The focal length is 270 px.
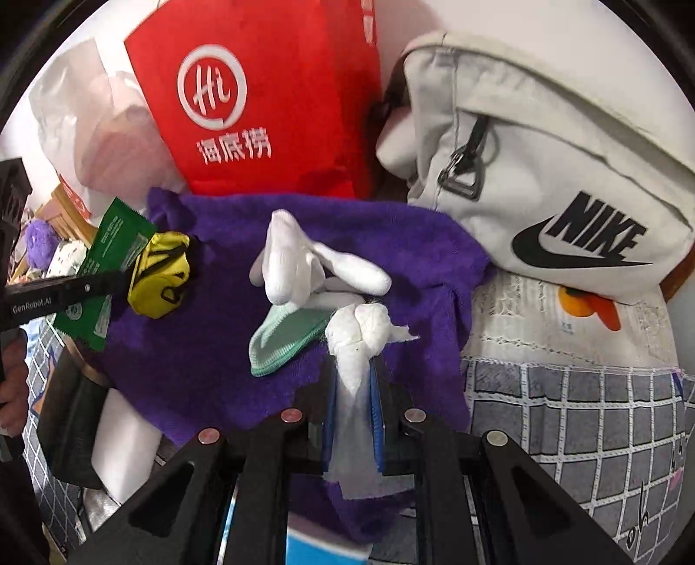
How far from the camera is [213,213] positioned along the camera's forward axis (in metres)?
0.26

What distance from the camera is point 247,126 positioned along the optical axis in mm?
182

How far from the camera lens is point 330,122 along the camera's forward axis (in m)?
0.17

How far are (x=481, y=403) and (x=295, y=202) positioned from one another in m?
0.22

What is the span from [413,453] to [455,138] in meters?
0.19

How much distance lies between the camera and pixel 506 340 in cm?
17.0

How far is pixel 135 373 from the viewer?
159 millimetres

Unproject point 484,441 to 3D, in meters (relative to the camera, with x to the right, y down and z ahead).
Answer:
(0.037, 0.042, 0.062)

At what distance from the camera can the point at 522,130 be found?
0.396ft

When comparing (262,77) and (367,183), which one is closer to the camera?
(262,77)

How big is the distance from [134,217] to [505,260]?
31.7cm

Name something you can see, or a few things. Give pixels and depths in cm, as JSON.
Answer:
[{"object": "grey Nike bag", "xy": [543, 174], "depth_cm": 12.9}, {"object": "crumpled white tissue", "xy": [361, 330], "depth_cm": 12.6}]

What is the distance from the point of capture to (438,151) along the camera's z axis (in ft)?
0.57

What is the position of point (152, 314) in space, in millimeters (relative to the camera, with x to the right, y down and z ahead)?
(-189, 17, 201)

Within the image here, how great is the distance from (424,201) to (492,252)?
67 millimetres

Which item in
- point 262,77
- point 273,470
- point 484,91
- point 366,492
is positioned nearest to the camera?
point 273,470

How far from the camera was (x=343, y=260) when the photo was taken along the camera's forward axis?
0.540ft

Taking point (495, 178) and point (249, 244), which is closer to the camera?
point (495, 178)
